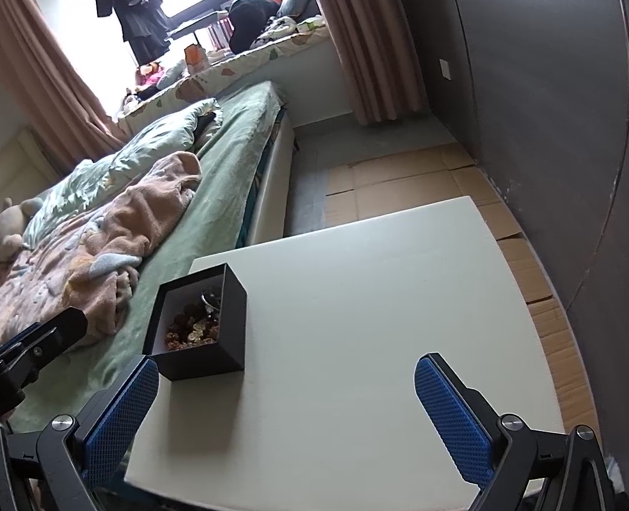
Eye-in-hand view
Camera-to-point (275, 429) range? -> 0.248 meters
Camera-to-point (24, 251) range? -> 0.925 meters
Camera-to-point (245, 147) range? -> 0.869 meters
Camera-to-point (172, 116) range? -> 0.994 meters
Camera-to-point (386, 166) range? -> 1.318 meters
